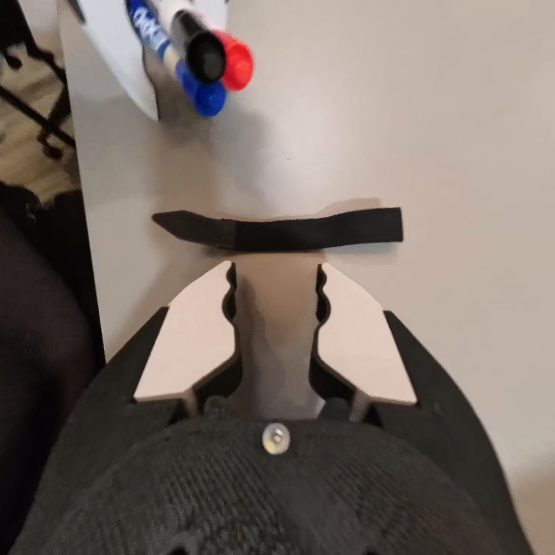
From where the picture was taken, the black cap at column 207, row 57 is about 3.9 inches away.
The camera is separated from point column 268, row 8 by 8.0 inches.
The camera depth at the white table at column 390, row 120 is 6.4 inches.
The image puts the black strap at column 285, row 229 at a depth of 6.1 inches.
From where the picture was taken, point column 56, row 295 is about 8.2 inches away.
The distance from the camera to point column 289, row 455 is 1.9 inches.
